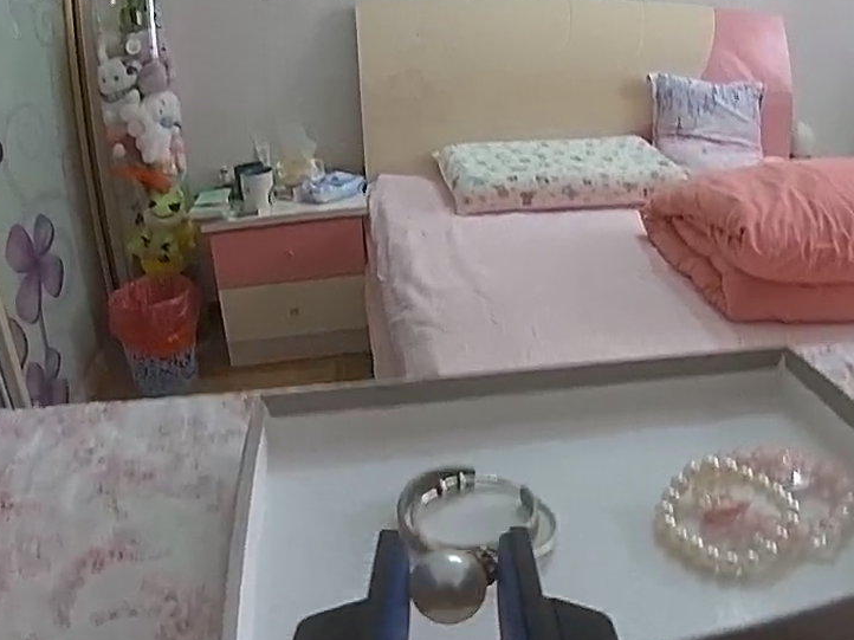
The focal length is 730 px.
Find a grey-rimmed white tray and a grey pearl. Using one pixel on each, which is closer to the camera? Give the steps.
Grey-rimmed white tray: pixel (597, 439), depth ≈ 40.0 cm
Grey pearl: pixel (446, 577), depth ≈ 12.2 cm
Comparison: 12.2 < 40.0
Closer to the camera: grey pearl
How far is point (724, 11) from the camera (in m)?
2.12
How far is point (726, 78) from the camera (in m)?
2.19
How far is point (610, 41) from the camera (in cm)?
211.2
